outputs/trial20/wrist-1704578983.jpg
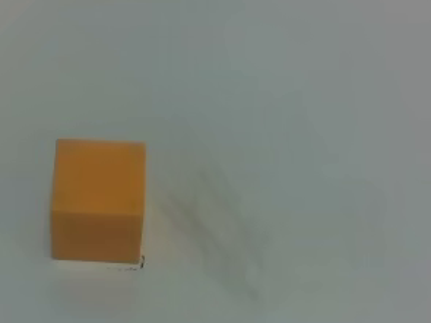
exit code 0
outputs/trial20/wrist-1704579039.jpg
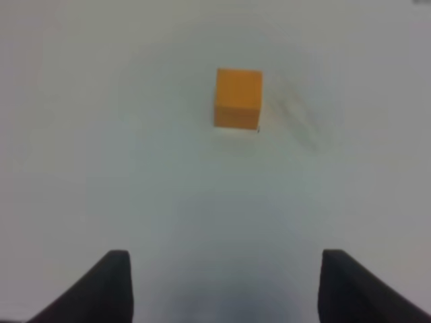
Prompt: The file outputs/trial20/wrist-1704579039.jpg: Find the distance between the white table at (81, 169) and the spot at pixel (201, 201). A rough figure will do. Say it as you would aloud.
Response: Eighty-eight millimetres

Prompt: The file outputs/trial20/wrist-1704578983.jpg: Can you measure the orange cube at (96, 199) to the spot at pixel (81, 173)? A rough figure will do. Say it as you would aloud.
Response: Twelve millimetres

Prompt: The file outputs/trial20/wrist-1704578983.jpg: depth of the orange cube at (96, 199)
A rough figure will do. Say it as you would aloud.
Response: Two hundred eighty-nine millimetres

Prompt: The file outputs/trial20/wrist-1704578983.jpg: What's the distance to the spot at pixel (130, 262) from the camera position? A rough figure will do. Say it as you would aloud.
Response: Three hundred seventeen millimetres

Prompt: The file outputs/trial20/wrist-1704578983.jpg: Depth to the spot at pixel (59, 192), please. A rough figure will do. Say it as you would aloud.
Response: Two hundred eighty-nine millimetres

